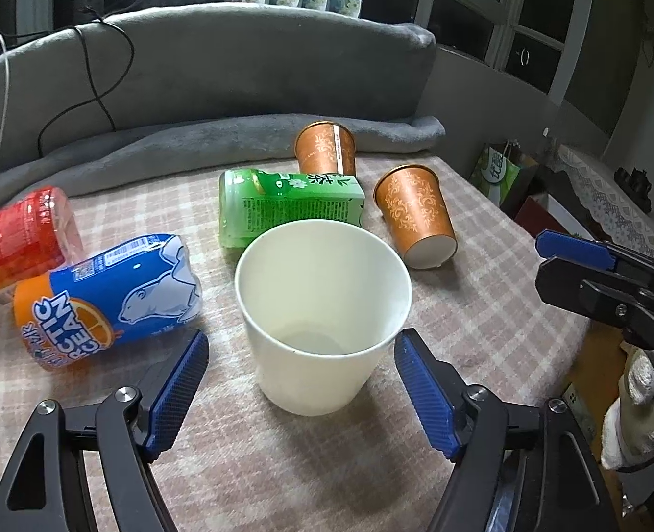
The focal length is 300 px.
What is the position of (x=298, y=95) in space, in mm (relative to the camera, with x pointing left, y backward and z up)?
(35, -361, 230)

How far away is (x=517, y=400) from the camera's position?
0.637 ft

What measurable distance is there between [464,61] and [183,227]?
1.832 ft

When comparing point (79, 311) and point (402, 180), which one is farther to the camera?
point (402, 180)

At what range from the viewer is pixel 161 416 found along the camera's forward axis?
2.56 inches

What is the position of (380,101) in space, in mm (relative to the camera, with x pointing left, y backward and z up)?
(-90, -427, 262)

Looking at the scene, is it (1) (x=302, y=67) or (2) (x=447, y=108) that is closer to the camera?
(1) (x=302, y=67)

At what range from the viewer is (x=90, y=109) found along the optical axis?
0.228 metres

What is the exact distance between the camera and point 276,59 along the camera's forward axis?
1.009ft

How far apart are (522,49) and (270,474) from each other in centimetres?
234.7

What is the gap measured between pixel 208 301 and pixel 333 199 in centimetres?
12.5

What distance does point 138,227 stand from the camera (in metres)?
0.247

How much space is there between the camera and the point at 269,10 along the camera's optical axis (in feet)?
0.844

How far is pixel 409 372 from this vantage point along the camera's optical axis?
0.103m

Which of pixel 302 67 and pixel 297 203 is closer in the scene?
pixel 297 203

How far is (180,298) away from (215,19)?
30.6cm

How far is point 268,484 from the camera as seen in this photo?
135 mm

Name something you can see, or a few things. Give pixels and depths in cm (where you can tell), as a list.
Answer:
- blue-and-orange can [107,300]: 13.6 cm
- green bottle [288,204]: 22.4 cm
- white cup [323,315]: 18.0 cm
- red can [21,241]
